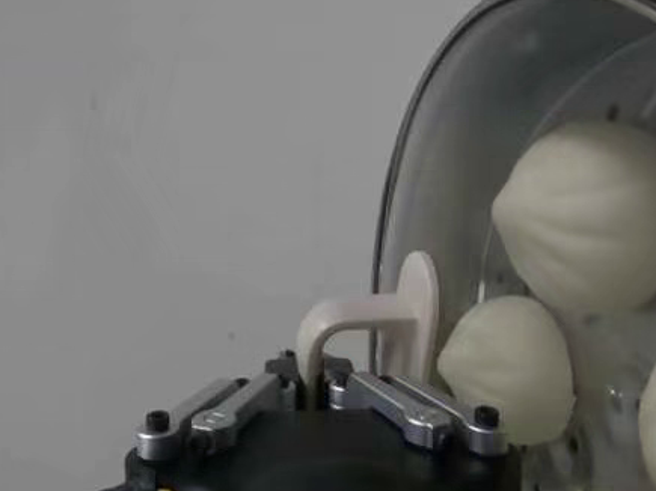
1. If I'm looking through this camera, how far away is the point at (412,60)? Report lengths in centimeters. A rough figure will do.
51
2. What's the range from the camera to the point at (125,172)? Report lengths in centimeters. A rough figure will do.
47
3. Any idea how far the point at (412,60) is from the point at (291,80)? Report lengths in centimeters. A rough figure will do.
12
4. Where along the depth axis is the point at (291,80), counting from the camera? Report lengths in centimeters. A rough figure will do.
49
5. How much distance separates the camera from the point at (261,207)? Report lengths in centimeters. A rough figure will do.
49
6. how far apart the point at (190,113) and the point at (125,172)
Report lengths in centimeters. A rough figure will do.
9
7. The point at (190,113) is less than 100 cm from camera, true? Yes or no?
Yes.
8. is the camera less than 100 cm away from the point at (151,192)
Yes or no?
Yes.
